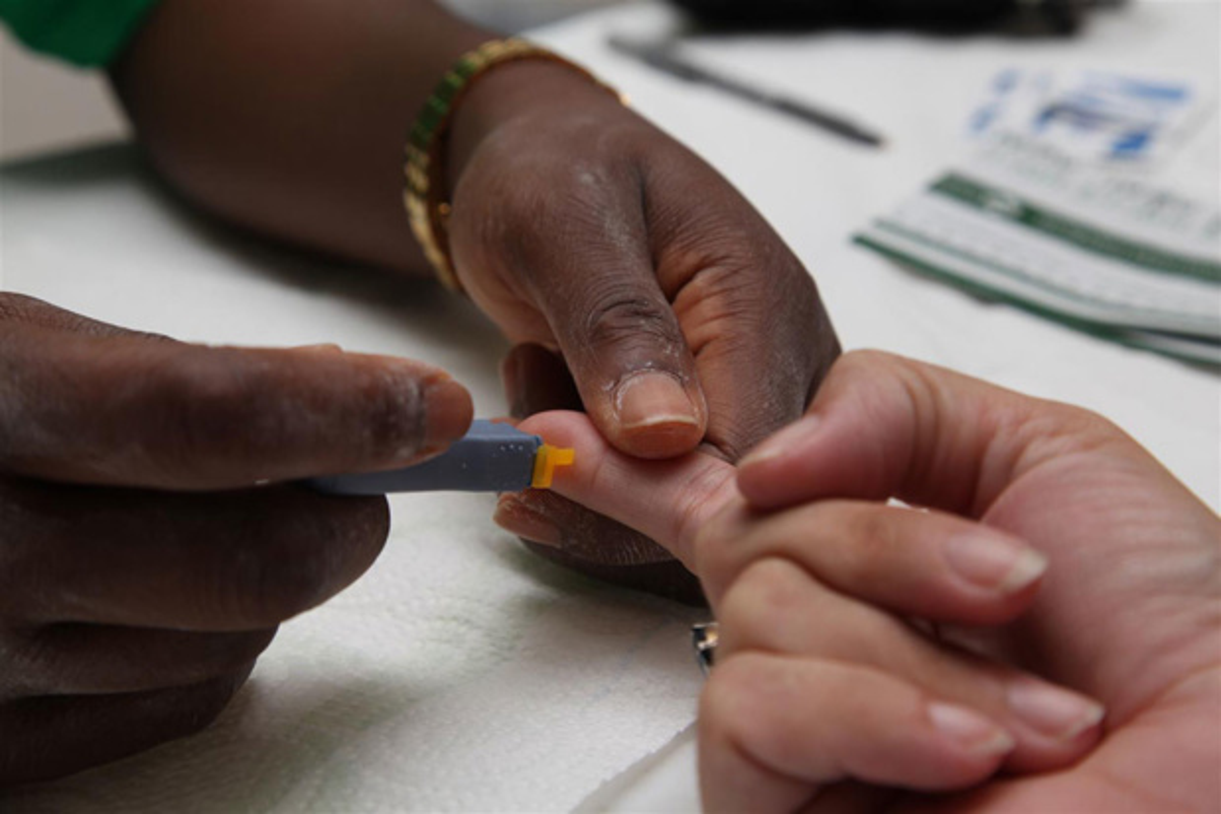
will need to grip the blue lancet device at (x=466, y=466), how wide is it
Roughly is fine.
1cm
